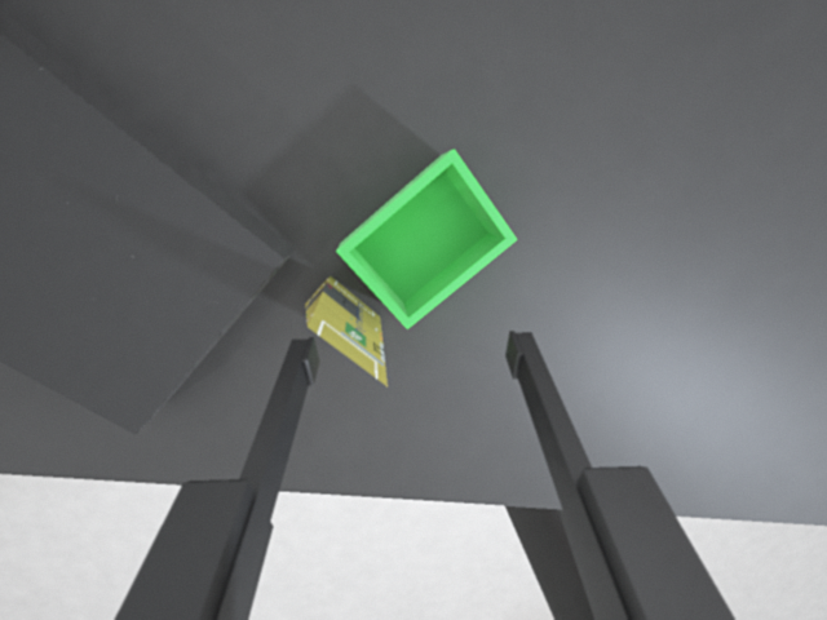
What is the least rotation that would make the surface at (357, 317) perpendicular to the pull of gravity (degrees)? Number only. 90
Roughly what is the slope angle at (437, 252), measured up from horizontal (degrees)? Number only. 0
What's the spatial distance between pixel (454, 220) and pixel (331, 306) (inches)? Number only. 4.8
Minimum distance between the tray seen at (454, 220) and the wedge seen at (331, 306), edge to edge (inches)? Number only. 0.7
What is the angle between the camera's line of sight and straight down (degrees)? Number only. 19
